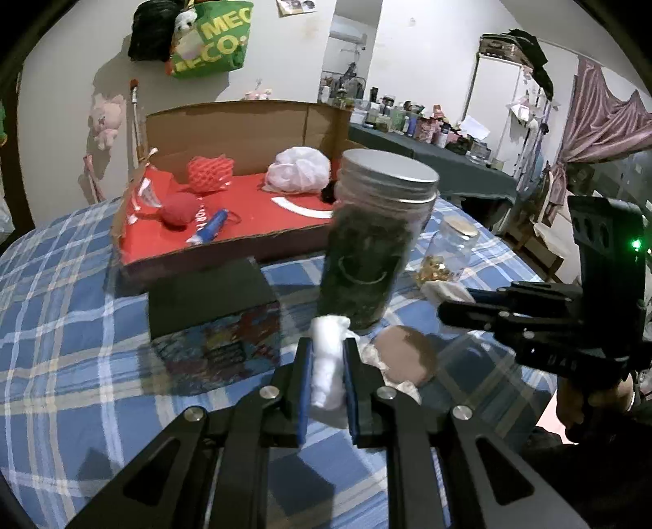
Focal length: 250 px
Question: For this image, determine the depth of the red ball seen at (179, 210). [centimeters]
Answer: 23.9 centimeters

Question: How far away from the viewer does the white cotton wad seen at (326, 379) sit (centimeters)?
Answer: 10.7 centimeters

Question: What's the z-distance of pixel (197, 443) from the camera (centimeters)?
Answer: 5.3 centimeters

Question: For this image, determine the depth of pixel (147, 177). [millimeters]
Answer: 270 millimeters

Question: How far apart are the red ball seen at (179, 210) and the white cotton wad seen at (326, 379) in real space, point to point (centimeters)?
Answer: 24.6 centimeters

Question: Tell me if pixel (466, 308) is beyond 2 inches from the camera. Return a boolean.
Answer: True

